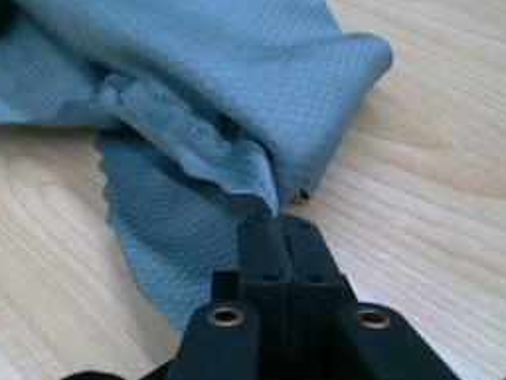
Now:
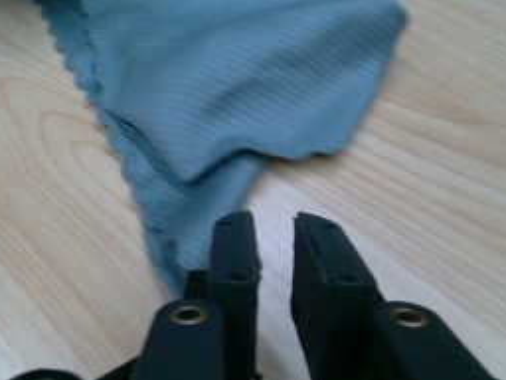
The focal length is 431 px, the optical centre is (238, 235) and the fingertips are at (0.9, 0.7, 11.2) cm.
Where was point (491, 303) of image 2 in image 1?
[456, 328]
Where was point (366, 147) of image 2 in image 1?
[335, 177]
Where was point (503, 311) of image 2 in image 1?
[467, 336]
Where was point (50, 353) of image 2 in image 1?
out of view
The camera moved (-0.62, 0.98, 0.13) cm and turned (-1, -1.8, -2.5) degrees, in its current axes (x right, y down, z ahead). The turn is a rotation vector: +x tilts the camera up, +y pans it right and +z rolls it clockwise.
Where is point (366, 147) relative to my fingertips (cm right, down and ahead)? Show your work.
Match in image 1: (335, 177)
Lens distortion: small
Corrected for the turn = (335, 177) rotated by (1, 1.8, 2.5) degrees = (352, 173)
Parallax in y = 173 − 147 = 26 px
Pixels from centre = 173 − 235 = -62 px
Depth = (focal length × move down − pixels from centre × move ahead) / parallax = (431 × 0.98 − (-62) × 0.13) / 26 = (422.38 − (-8.06)) / 26 = 430.44 / 26 = 16.6 cm
Right of the camera = (x − centre x) × depth / focal length = (366 − 238) × 16.6 / 431 = 4.9 cm
Down from the camera = (y − centre y) × depth / focal length = (147 − 235) × 16.6 / 431 = -3.4 cm
From the fingertips = (right, down, depth) − fingertips = (4.9, -3.4, 16.6) − (0.9, 0.7, 11.2) = (4.0, -4.1, 5.4) cm
If I closed now, would that point be between the fingertips? no
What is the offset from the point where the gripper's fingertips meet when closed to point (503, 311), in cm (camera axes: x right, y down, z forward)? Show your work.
Match in image 1: (467, 336)
Lens distortion: small
Corrected for the turn = (467, 336) rotated by (1, 1.8, 2.5) degrees = (479, 340)
Parallax in y = 340 − 311 = 29 px
Pixels from centre = 340 − 235 = 105 px
Depth = (focal length × move down − pixels from centre × move ahead) / parallax = (431 × 0.98 − 105 × 0.13) / 29 = (422.38 − 13.65) / 29 = 408.73 / 29 = 14.1 cm
Right of the camera = (x − centre x) × depth / focal length = (503 − 238) × 14.1 / 431 = 8.7 cm
Down from the camera = (y − centre y) × depth / focal length = (311 − 235) × 14.1 / 431 = 2.5 cm
From the fingertips = (right, down, depth) − fingertips = (8.7, 2.5, 14.1) − (0.9, 0.7, 11.2) = (7.8, 1.8, 2.9) cm
If I closed now, would that point be between the fingertips? no
